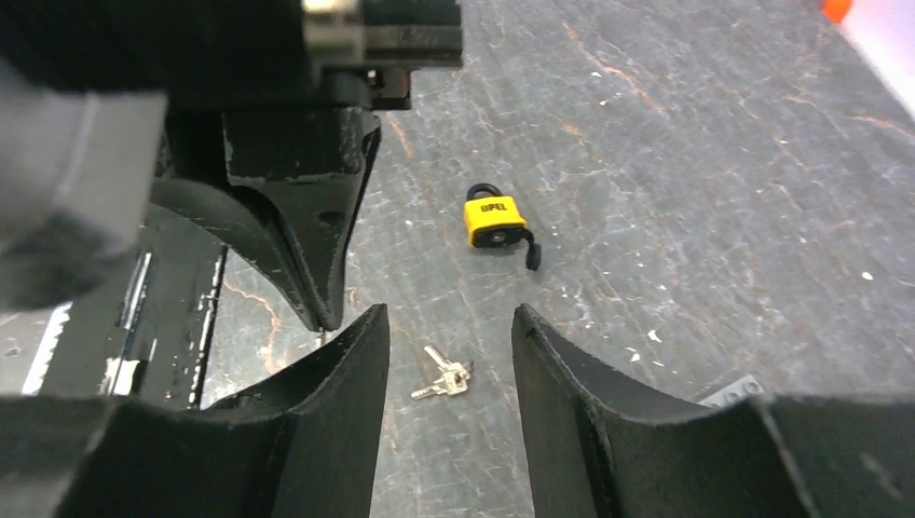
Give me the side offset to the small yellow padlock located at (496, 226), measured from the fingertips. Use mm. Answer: 36 mm to the right
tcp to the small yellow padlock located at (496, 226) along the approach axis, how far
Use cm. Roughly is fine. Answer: 19 cm
